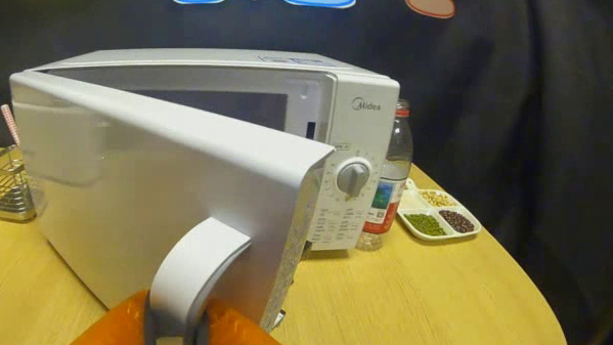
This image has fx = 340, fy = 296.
camera range to the glossy door at (147, 192) (millimeters):
148
viewer distance to the spot at (361, 112) (millimeters):
326
direct distance the glossy door at (147, 192)–the spot at (391, 236) (millimeters):
407
camera distance difference the spot at (81, 32) vs the spot at (365, 92) (millimeters):
208
